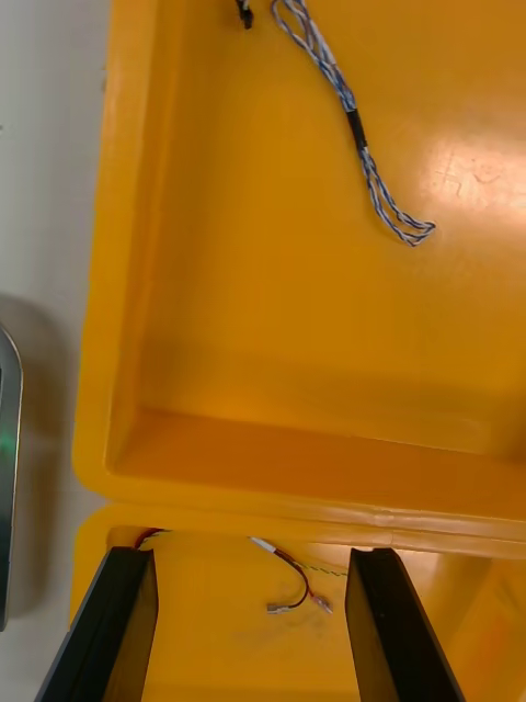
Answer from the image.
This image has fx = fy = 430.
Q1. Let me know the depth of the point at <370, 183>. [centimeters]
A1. 23.7 cm

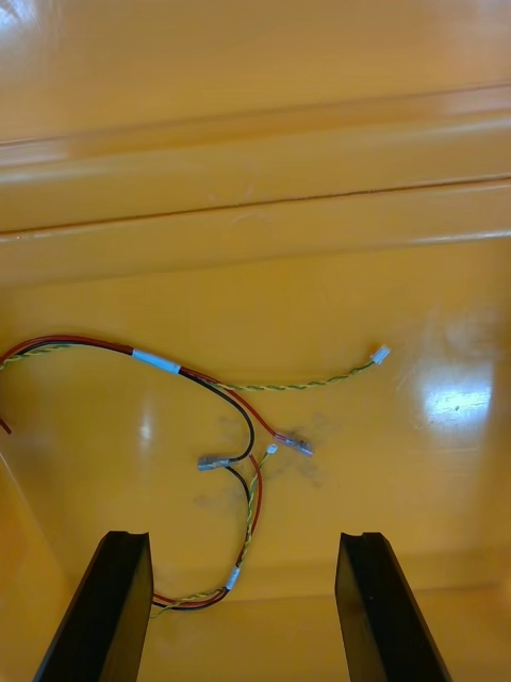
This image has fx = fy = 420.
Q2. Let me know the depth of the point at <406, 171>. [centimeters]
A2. 10.0 cm

